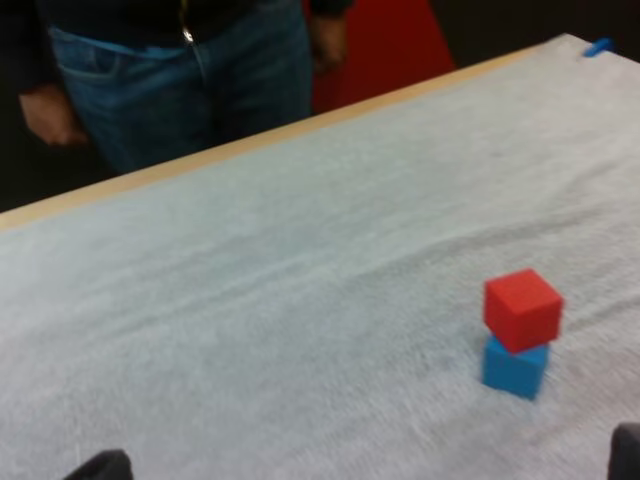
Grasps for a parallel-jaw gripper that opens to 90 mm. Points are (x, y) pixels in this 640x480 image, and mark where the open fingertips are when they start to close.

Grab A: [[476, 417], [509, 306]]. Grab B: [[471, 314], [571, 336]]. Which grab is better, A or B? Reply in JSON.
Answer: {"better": "B", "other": "finger_hits_object"}

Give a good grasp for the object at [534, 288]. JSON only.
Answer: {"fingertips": [[466, 315], [578, 330]]}

